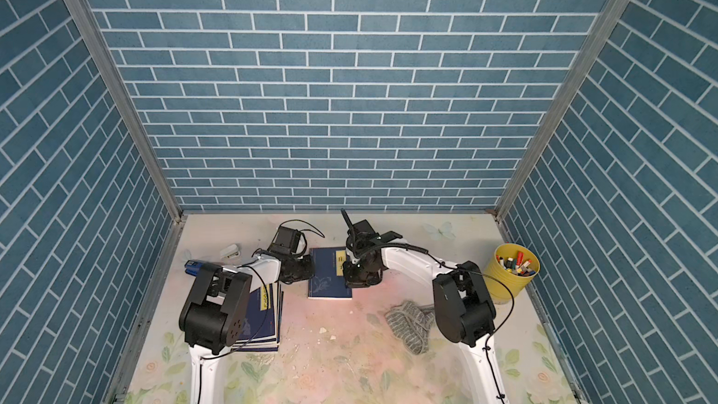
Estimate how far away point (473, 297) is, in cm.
63.9
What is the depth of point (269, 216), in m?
1.232
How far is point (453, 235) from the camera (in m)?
1.179
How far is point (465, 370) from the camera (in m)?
0.659
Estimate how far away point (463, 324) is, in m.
0.602
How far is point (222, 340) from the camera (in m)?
0.562
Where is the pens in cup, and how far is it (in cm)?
(517, 266), 95.9 cm
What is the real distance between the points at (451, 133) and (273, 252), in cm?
65.3
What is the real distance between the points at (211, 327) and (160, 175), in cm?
74.5
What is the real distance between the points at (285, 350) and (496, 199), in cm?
91.8
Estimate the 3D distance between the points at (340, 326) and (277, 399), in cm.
25.2
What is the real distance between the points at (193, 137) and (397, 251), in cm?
72.3
